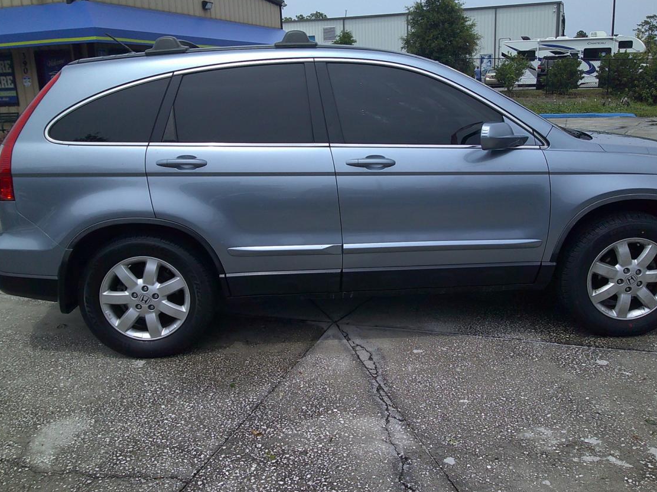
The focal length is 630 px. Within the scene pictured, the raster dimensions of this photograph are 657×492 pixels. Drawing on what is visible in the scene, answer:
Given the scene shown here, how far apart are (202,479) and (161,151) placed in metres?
1.95

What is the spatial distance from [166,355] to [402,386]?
1533 mm

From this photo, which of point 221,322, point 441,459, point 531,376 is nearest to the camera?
point 441,459

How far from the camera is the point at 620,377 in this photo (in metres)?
3.57

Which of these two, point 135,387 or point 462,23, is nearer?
point 135,387

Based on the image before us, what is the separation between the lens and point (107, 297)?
392 centimetres

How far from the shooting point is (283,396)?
352cm

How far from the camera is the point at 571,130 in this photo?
4459 mm

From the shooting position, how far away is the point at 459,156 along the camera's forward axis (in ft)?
12.7

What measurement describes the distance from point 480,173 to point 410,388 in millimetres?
1381

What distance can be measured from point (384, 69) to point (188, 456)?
2.55m

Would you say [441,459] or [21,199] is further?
[21,199]

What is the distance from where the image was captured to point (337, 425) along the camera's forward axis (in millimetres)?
3198

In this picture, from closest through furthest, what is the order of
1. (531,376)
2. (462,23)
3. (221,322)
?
1. (531,376)
2. (221,322)
3. (462,23)

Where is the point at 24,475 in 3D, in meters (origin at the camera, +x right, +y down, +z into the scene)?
(-1.39, 1.05, 2.90)

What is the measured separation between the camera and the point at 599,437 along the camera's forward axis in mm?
2981

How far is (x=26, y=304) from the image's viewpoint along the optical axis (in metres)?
5.22

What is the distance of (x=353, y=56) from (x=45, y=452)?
2842 mm

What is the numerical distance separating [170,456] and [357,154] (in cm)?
200

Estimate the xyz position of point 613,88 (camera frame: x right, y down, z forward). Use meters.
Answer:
(11.63, -6.44, 25.44)

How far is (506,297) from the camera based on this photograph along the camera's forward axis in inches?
194

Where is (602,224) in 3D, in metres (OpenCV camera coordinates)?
(1.74, -0.14, 3.95)

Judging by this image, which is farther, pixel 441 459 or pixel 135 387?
pixel 135 387
